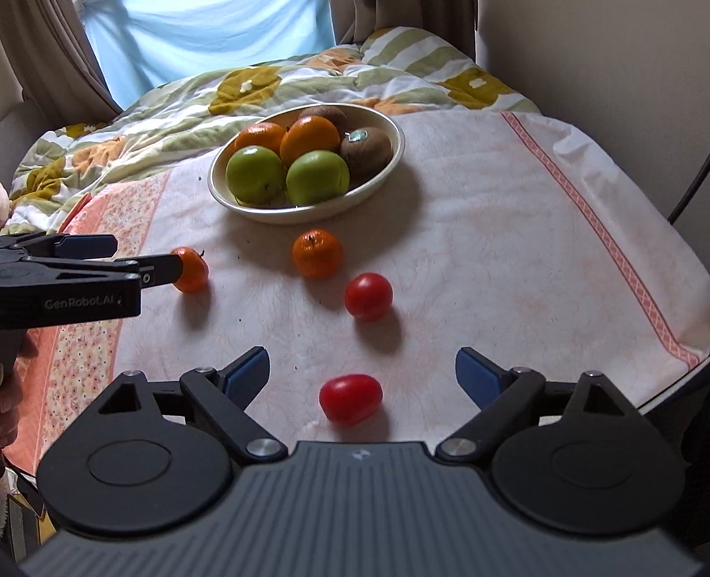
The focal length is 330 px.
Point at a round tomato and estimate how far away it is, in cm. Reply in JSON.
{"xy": [367, 296], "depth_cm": 21.2}
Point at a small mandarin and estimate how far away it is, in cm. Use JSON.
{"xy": [191, 276], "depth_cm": 23.9}
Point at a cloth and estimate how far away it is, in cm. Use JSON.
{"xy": [510, 230], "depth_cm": 26.5}
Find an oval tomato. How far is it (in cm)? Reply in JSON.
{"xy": [351, 397], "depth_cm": 17.4}
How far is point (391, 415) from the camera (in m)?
0.187
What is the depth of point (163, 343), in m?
0.229
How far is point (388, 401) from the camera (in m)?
0.193
